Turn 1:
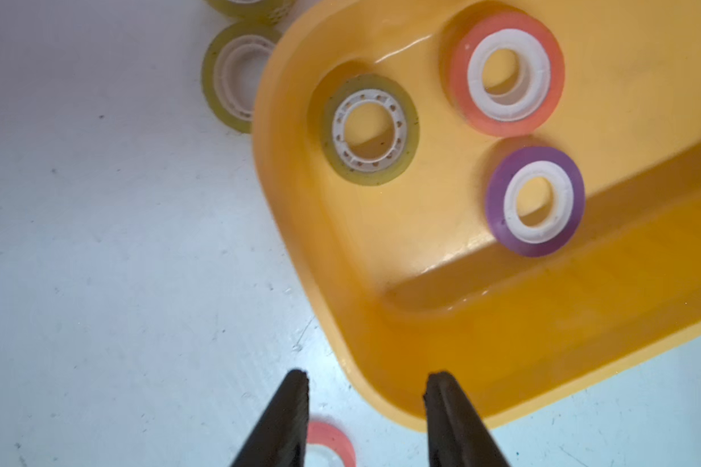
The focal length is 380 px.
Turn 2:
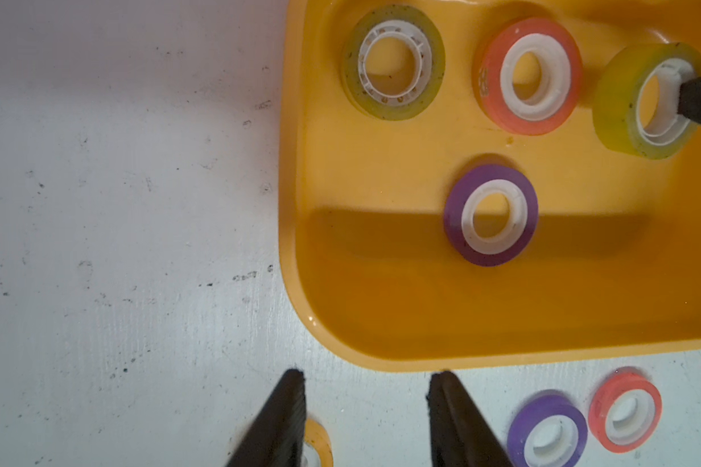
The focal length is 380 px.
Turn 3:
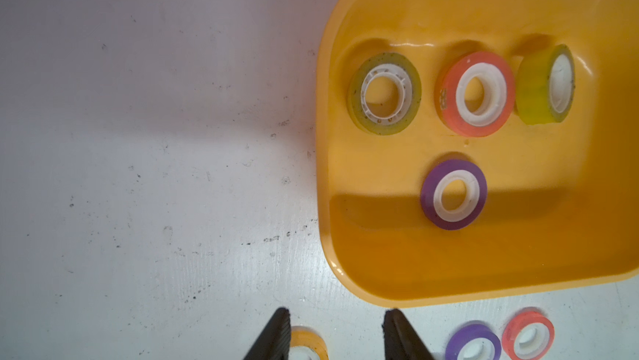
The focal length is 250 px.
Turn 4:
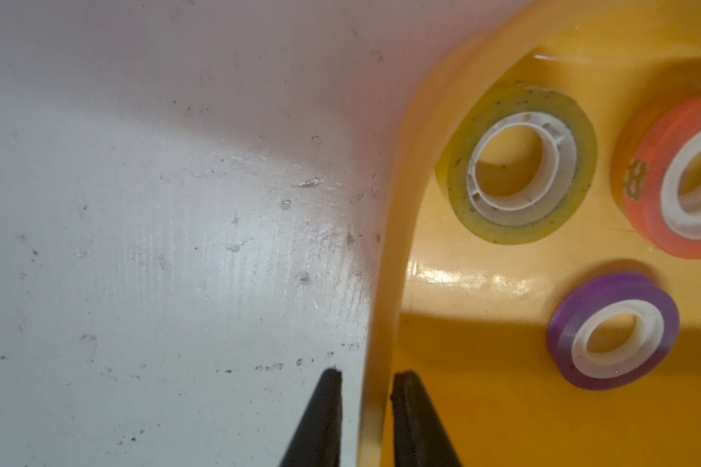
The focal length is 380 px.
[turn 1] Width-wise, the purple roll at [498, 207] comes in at 5.3 centimeters.
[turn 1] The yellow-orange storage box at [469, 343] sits 19.1 centimeters from the camera.
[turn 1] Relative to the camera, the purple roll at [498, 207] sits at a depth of 19.8 centimeters.
